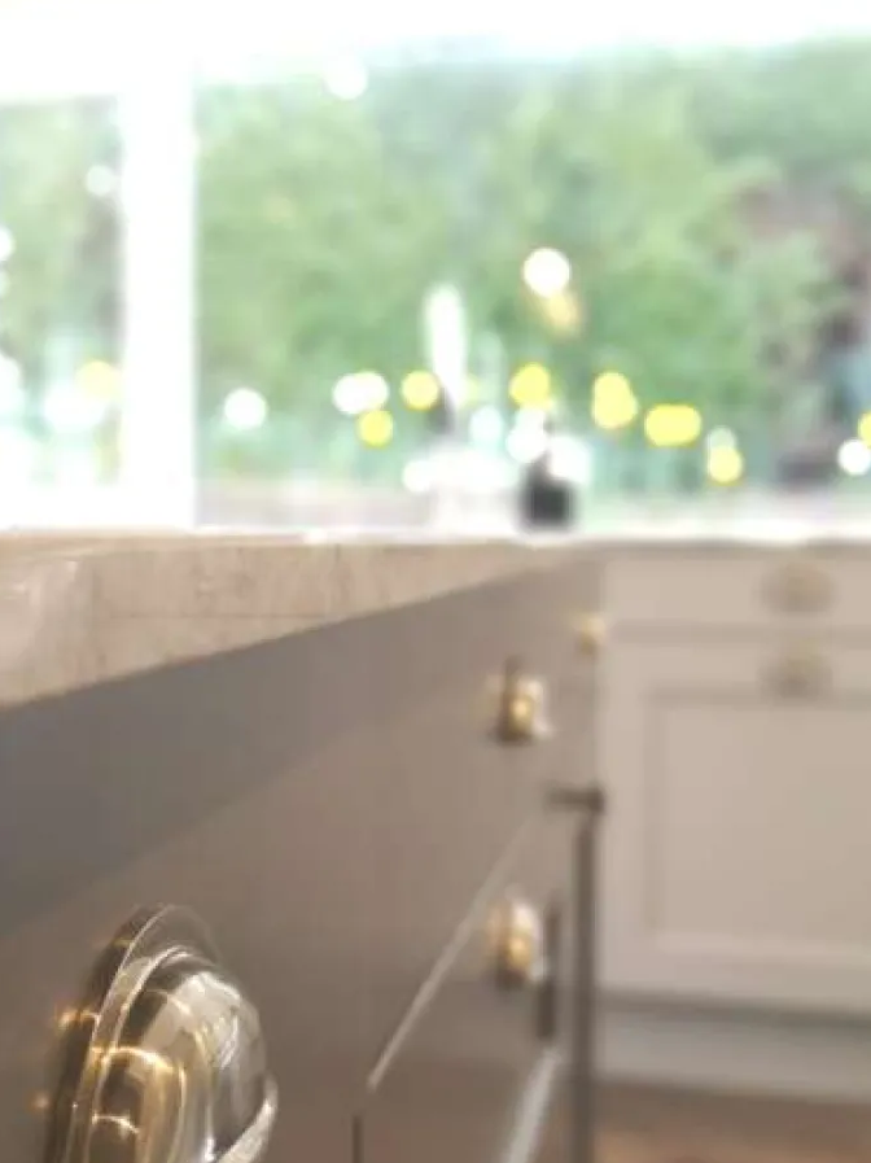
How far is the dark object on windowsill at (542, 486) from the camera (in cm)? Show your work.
Edges: (546, 450), (546, 531)
Physical size ≈ 13.7 cm
Apparent size = 531 - 450 = 81 px
Focal length ≈ 1860 px
Depth = focal length × physical size / apparent size = 1860 × 13.7 / 81 = 314.6 cm
